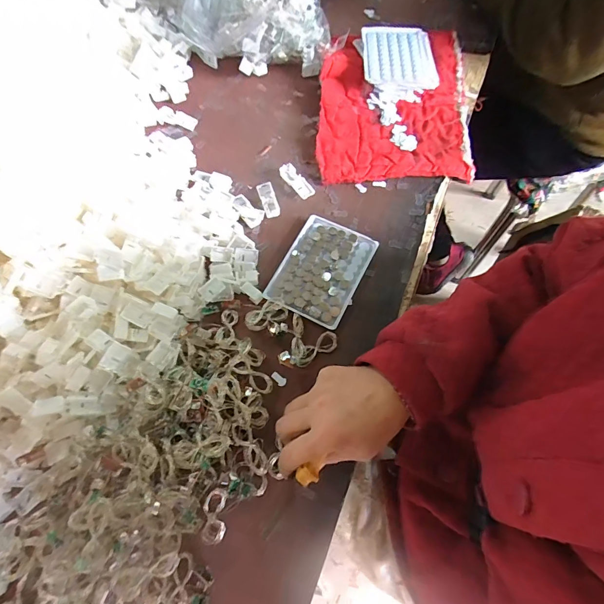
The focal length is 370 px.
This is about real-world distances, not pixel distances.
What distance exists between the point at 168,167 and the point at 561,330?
47.8 centimetres

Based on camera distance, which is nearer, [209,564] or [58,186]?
[209,564]

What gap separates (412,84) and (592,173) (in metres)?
0.553

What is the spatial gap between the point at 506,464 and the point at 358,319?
0.202 meters

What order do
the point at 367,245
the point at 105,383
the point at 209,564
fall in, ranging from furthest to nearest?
the point at 367,245 → the point at 105,383 → the point at 209,564

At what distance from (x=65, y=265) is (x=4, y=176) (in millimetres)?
105

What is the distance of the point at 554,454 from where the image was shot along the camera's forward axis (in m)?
0.224

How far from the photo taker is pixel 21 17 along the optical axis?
518 millimetres

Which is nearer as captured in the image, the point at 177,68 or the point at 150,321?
the point at 150,321

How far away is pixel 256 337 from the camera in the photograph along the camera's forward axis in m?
0.416

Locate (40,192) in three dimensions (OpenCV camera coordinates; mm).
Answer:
(-269, -113, 385)

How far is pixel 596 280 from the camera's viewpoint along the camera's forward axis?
0.236 m

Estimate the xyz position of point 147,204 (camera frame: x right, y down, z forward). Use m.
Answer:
(-0.183, -0.115, 0.440)

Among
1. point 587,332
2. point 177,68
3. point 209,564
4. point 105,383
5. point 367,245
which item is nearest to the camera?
point 587,332

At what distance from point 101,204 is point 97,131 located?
0.559ft

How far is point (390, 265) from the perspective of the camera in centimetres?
44.8

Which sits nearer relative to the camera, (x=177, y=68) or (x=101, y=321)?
(x=101, y=321)

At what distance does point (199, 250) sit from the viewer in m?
0.438

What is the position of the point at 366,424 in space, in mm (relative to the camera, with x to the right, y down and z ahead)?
(54, 103, 308)

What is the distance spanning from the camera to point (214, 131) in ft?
1.816

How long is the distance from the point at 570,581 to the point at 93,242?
17.87 inches

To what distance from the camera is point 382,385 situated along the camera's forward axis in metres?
0.313

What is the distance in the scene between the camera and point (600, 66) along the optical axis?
1.821 feet
